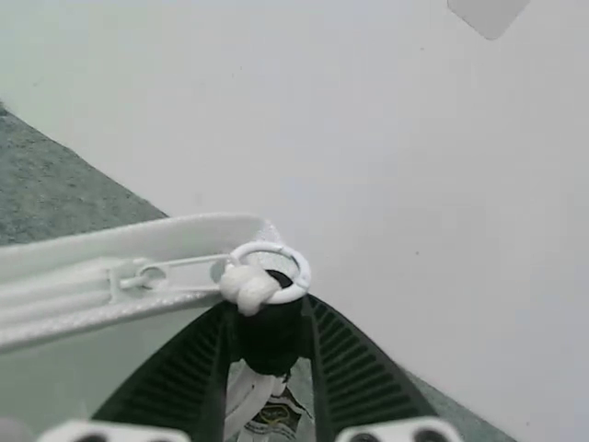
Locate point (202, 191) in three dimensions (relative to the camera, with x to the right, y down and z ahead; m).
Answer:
(-0.106, -0.031, 0.439)

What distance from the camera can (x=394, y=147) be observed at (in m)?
0.38

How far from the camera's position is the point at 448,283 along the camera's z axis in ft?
1.35

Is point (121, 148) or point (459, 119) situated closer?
point (459, 119)

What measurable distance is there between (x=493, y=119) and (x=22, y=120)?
1.537 feet

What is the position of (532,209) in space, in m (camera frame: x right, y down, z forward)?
(0.200, -0.011, 0.364)

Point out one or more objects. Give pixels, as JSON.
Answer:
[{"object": "slider", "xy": [139, 275]}, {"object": "ring", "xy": [269, 273]}, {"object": "pouch", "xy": [102, 240]}]

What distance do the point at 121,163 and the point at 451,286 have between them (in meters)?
0.36

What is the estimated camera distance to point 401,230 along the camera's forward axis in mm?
404

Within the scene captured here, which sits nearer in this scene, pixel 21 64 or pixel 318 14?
pixel 318 14

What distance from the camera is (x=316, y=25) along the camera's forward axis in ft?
1.15

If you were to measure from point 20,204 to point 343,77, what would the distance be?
0.30 m

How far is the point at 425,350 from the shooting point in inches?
17.57

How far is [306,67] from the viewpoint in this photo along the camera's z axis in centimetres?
36.7

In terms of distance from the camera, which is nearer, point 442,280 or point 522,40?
point 522,40

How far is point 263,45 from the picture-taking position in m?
0.37

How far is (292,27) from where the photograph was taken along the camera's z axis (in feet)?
1.17

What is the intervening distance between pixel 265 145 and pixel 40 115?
24.5cm
